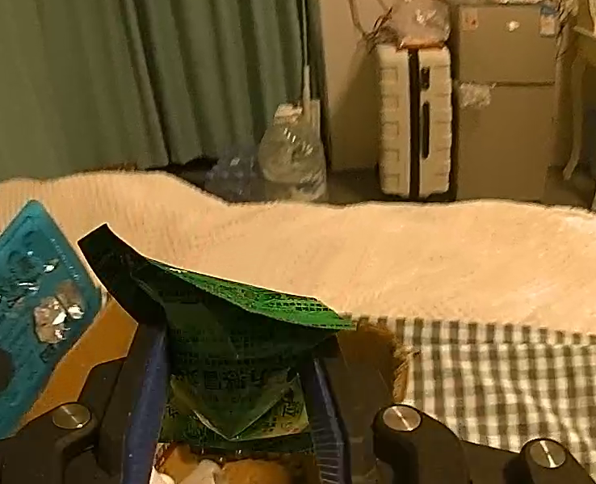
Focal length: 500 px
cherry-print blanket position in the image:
not in the image
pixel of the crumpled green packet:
(237, 347)
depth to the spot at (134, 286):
0.11 m
